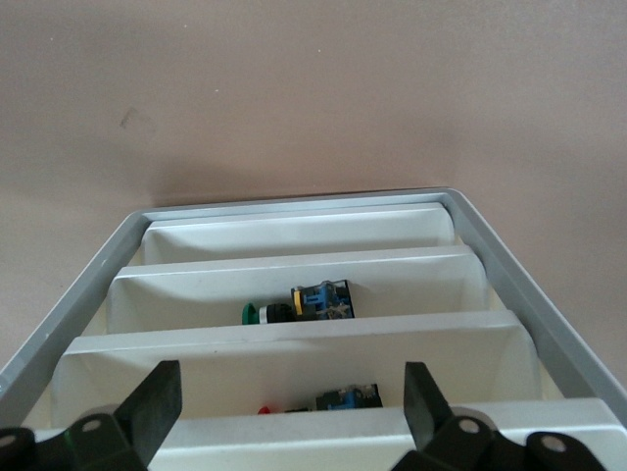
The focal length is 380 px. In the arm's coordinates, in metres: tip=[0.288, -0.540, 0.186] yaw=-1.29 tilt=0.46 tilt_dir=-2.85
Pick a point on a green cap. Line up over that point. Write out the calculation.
Green cap: at (249, 315)
Going straight down, the gripper lands at: (301, 201)
Error right in the image ≈ -0.038 m
Error up in the image ≈ -0.047 m
Image right, in the arm's axes = (cos(yaw), sin(yaw)) = (cos(-1.29), sin(-1.29)) = (0.277, -0.961)
Image up, in the arm's axes = (-sin(yaw), cos(yaw)) = (0.961, 0.277)
Move = error right × image right + error up × image up = -0.038 × (0.277, -0.961) + (-0.047) × (0.961, 0.277) = (-0.056, 0.023) m
Target = tip + move = (0.288, -0.540) + (-0.056, 0.023) = (0.232, -0.517) m
Distance to move = √((-0.056)² + 0.023²) = 0.061 m
Already lined up (within 0.02 m)? 0.061 ≥ 0.02, so no
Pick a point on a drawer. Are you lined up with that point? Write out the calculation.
Drawer: at (295, 358)
Going straight down, the gripper lands at: (301, 201)
Error right in the image ≈ -0.001 m
Error up in the image ≈ -0.027 m
Image right, in the arm's axes = (cos(yaw), sin(yaw)) = (cos(-1.29), sin(-1.29)) = (0.277, -0.961)
Image up, in the arm's axes = (-sin(yaw), cos(yaw)) = (0.961, 0.277)
Move = error right × image right + error up × image up = -0.001 × (0.277, -0.961) + (-0.027) × (0.961, 0.277) = (-0.026, -0.007) m
Target = tip + move = (0.288, -0.540) + (-0.026, -0.007) = (0.262, -0.547) m
Distance to move = √((-0.026)² + (-0.007)²) = 0.027 m
Lined up (within 0.02 m)? 0.027 ≥ 0.02, so no
